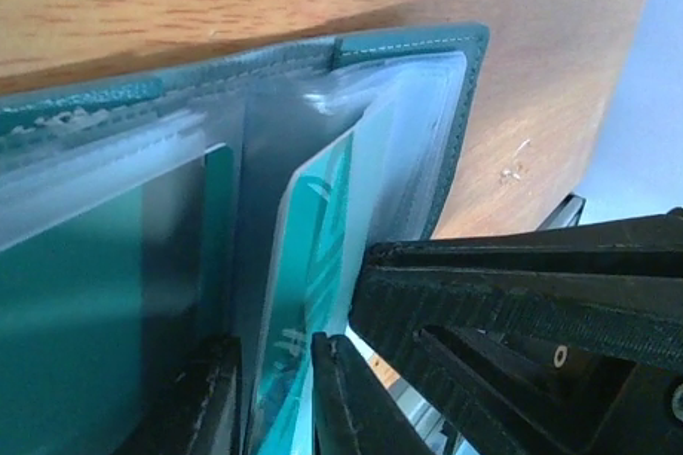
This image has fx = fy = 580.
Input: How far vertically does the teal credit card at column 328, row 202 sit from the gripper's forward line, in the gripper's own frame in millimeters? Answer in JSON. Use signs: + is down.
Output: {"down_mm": -25}
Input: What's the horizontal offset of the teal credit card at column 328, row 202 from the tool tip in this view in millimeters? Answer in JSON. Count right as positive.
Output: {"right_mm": 8}
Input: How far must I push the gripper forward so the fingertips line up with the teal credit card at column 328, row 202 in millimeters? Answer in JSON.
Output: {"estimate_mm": 11}
